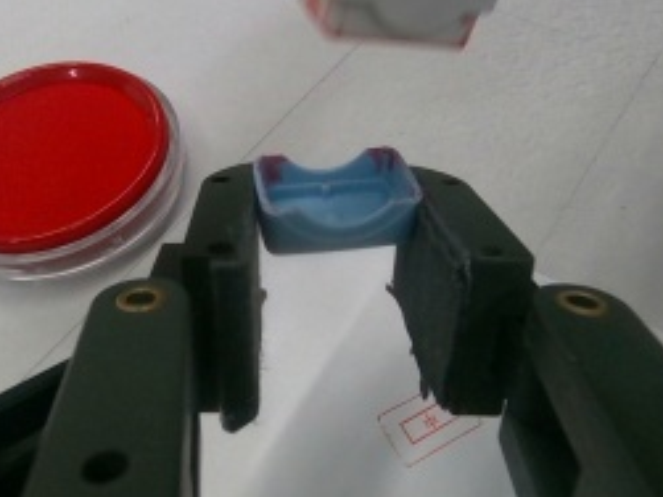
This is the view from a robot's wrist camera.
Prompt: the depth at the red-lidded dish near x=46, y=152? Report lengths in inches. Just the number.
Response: 6.8

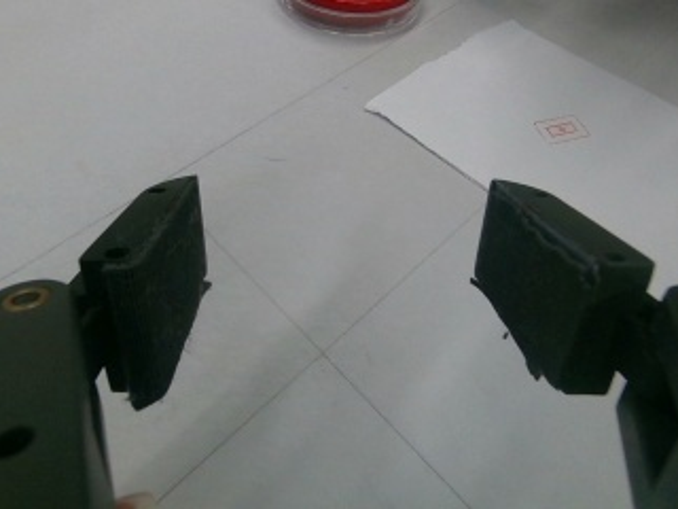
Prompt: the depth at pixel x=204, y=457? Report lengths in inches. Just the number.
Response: 5.1

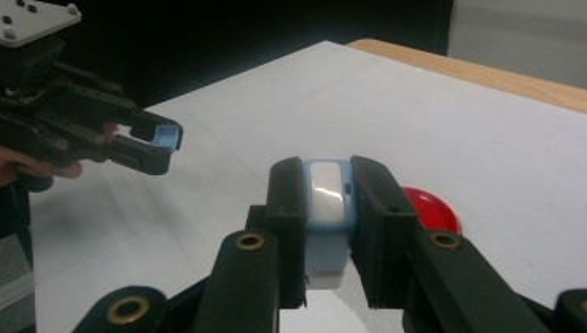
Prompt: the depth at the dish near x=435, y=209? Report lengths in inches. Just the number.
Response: 10.1

